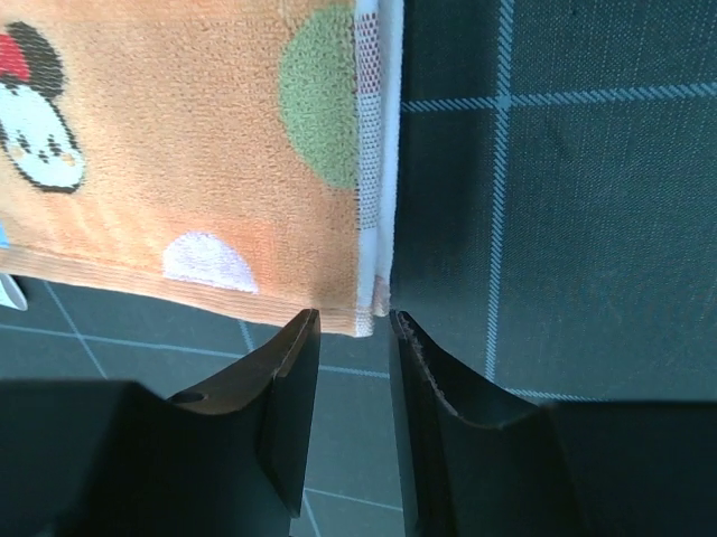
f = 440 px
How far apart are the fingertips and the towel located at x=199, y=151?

Roughly 74 mm.

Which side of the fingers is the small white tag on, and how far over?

Estimate: 179 mm left.

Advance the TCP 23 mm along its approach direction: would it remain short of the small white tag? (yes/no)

yes

